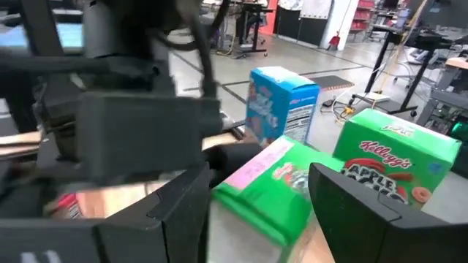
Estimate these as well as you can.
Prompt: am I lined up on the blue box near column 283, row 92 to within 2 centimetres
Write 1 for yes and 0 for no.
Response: 0

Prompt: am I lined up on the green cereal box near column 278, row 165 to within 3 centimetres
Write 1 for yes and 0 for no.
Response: 1

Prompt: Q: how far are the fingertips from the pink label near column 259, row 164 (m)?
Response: approx. 0.029 metres

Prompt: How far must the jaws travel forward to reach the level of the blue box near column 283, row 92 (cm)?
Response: approx. 22.4 centimetres

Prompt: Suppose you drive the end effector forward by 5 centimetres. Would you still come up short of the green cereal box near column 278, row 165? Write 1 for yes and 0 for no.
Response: 0

